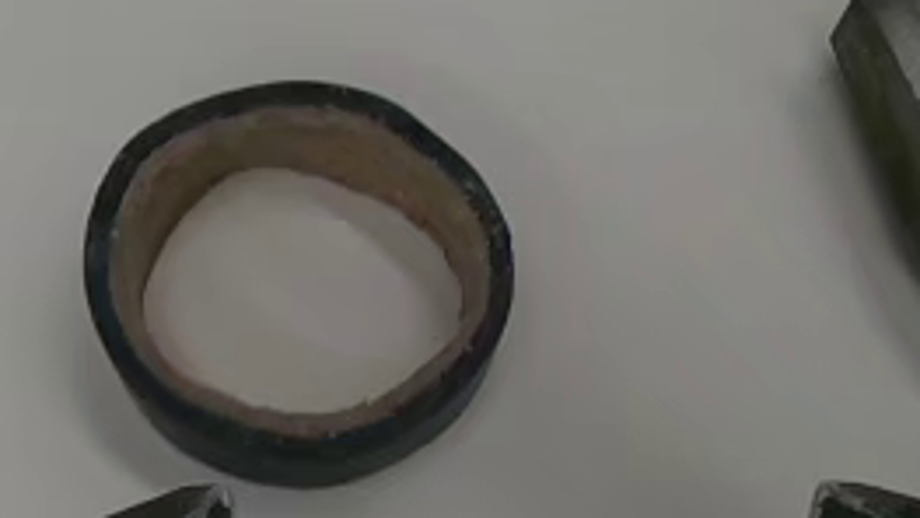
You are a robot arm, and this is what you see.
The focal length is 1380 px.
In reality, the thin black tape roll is 4 cm wide.
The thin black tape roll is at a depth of 15 cm.
